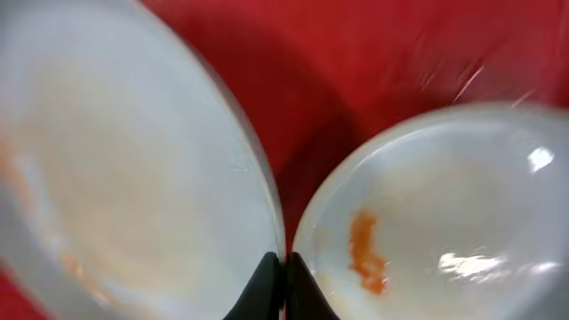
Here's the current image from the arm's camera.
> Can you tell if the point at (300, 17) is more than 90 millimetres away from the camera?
Yes
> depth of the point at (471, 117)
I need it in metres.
Looks like 0.163 metres.
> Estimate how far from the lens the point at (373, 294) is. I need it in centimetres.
Maybe 19.0 centimetres.
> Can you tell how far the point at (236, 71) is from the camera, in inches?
6.0 inches or so.
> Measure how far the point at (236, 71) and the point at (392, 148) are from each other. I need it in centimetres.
Around 9.8 centimetres, point to point.
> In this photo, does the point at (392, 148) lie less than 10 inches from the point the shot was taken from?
Yes
